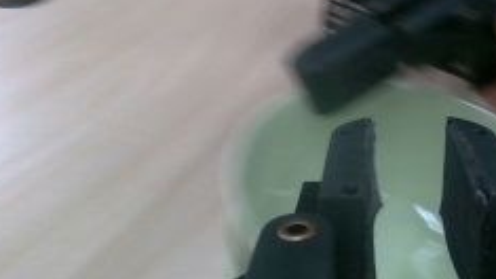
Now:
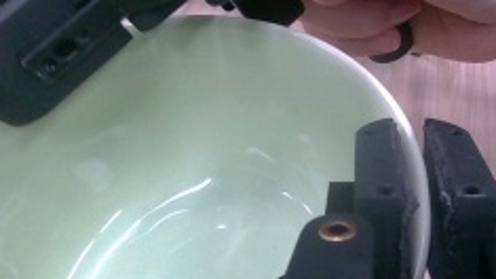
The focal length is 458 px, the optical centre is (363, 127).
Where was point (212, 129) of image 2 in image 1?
[408, 153]
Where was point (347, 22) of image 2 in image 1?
out of view
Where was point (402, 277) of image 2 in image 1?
on the gripper
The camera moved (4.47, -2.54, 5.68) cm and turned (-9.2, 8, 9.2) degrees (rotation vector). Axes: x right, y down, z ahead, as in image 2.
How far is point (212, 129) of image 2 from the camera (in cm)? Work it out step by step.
In image 1: (408, 153)
Lens distortion: small
Without the rotation = (408, 153) rotated by (9.2, -8, -9.2) degrees = (342, 77)
Parallax in x = 342 − 212 = 130 px
Pixels from centre = 342 − 363 = -21 px
Depth = (focal length × move right − pixels from centre × move ahead) ÷ parallax = (458 × 4.47 − (-21) × 5.68) ÷ 130 = (2047.26 − (-119.28)) ÷ 130 = 2166.54 ÷ 130 = 16.7 cm
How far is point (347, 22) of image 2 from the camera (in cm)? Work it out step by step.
In image 1: out of view, so can't triangulate
Estimated depth ≈ 16.3 cm
